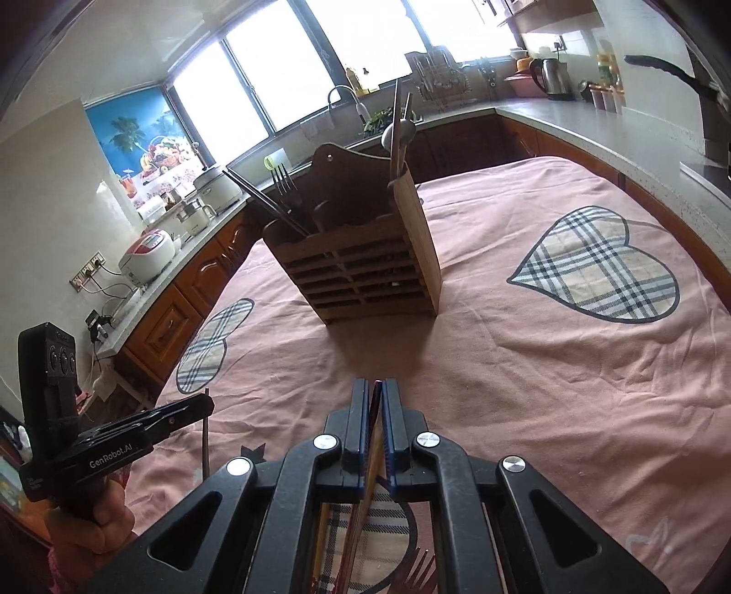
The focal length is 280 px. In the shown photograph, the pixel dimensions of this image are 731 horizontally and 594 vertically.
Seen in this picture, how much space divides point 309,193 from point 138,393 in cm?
116.1

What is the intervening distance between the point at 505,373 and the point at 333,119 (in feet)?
6.104

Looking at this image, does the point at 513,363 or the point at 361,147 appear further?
the point at 361,147

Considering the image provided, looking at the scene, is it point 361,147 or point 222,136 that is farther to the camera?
point 222,136

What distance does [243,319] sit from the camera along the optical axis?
1.423ft

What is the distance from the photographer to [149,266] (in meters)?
1.005

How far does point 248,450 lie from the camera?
0.235 meters

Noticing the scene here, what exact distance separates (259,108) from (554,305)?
232.9 centimetres

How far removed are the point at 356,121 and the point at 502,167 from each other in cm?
139.8

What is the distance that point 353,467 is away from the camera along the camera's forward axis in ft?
0.230

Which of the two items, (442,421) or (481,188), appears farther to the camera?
(481,188)

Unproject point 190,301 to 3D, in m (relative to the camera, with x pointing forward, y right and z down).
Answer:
(1.046, -0.791, -0.052)

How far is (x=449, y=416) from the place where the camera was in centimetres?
19.3

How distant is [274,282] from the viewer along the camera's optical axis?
48.4cm

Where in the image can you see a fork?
(418, 568)

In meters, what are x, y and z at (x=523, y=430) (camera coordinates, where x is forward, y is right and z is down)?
(0.158, 0.103, 0.079)

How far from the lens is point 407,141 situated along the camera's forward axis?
0.686ft

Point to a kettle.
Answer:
(548,76)

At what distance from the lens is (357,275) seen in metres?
0.270
